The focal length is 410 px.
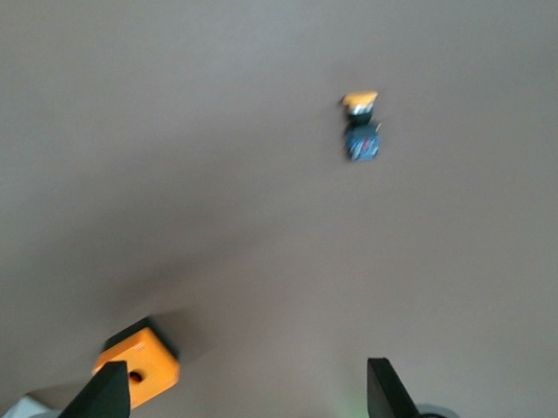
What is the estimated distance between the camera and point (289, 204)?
1.754 ft

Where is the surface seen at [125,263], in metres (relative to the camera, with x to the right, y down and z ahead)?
(-0.201, 0.072, 0.524)

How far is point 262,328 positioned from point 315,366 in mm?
111

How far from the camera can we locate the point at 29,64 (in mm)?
442

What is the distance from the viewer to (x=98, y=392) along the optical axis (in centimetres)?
12.2

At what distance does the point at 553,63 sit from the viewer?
1.752 ft

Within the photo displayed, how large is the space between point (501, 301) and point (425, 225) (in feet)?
0.655

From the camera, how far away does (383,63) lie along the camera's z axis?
1.644 feet

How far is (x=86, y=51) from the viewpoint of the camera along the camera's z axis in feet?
1.466

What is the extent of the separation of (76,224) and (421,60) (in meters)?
0.475

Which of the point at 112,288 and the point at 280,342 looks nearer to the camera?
the point at 112,288

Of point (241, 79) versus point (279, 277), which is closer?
point (241, 79)

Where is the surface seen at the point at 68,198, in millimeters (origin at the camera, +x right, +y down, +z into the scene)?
(-257, -13, 489)

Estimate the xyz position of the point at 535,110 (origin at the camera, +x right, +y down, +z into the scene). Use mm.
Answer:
(346, -134, 550)

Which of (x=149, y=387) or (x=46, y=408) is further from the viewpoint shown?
(x=46, y=408)

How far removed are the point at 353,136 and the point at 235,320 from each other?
0.301 m

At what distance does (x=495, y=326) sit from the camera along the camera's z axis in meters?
0.649

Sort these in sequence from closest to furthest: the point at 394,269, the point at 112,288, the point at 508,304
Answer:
the point at 112,288 → the point at 394,269 → the point at 508,304

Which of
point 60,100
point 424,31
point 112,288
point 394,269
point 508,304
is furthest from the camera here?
point 508,304

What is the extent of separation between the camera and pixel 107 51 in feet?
1.478

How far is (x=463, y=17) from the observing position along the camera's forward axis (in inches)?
19.66

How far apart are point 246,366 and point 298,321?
0.105 metres

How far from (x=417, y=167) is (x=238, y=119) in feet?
0.811
